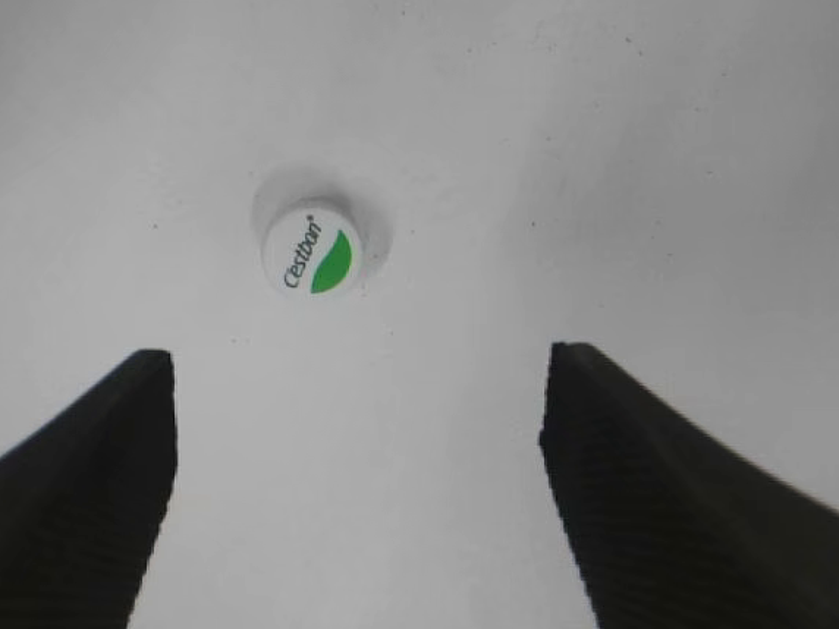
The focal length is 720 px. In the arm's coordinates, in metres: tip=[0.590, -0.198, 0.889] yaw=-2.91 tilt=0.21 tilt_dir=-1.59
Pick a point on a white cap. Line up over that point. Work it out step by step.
White cap: at (313, 251)
Going straight down, the gripper lands at: (342, 265)
Offset right in the image ≈ -0.008 m
Offset up in the image ≈ 0.005 m
Image right, in the arm's axes = (cos(yaw), sin(yaw)) = (cos(-2.91), sin(-2.91)) = (-0.973, -0.230)
Image up, in the arm's axes = (-sin(yaw), cos(yaw)) = (0.230, -0.973)
Move = offset right * image right + offset up * image up = -0.008 * (-0.973, -0.230) + 0.005 * (0.230, -0.973) = (0.009, -0.003) m
New position = tip + move = (0.590, -0.198) + (0.009, -0.003) = (0.599, -0.201) m
Length of the move = sqrt(0.009^2 + (-0.003)^2) = 0.009 m
Lined up already (within 0.02 m)? 0.009 < 0.02, so yes
